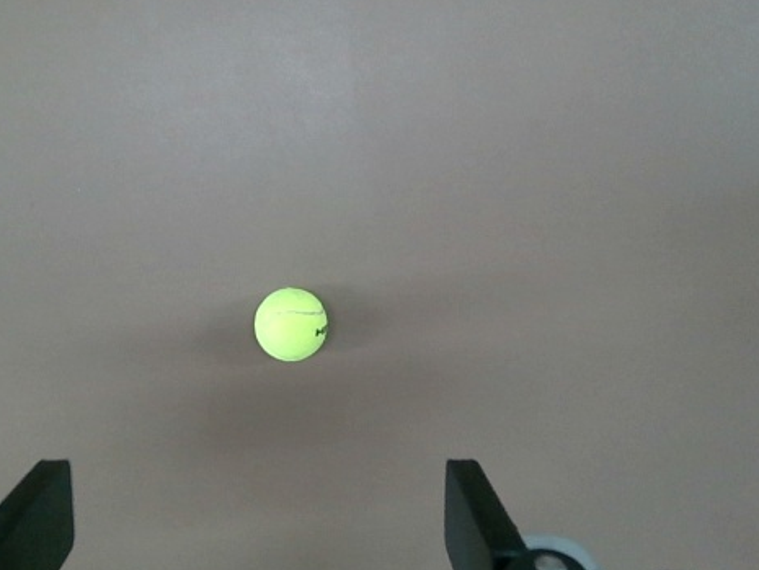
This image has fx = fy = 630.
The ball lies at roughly 55.3 cm from the camera.
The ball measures 6.5 cm across.
